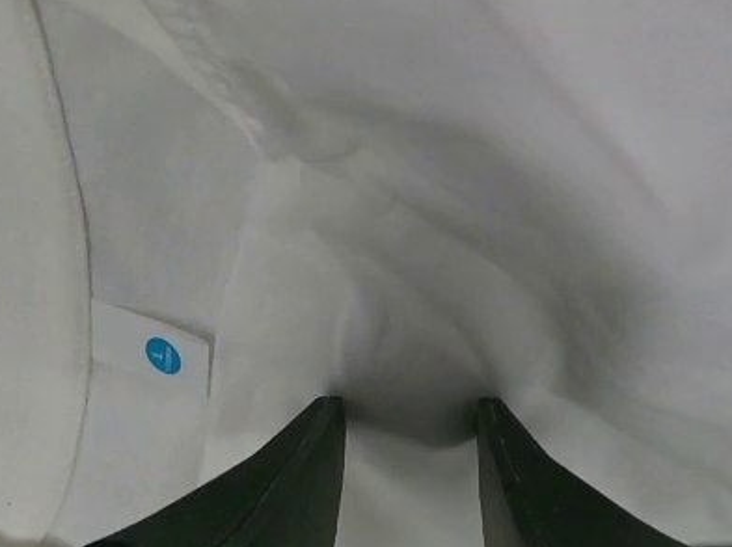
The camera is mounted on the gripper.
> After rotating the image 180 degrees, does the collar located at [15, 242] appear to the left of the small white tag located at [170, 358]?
no
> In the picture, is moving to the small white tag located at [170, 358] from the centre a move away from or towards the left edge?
towards
